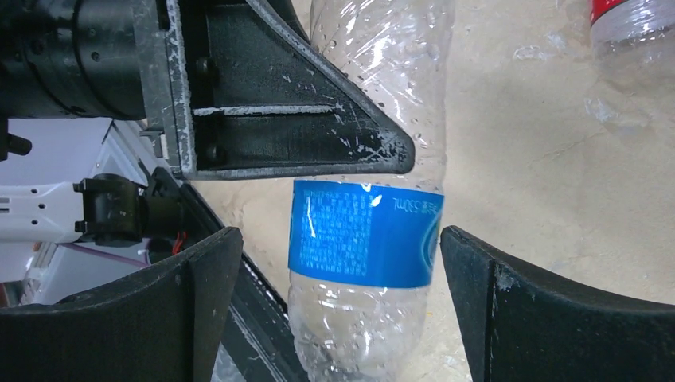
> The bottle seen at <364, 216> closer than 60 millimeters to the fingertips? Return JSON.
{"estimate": true}
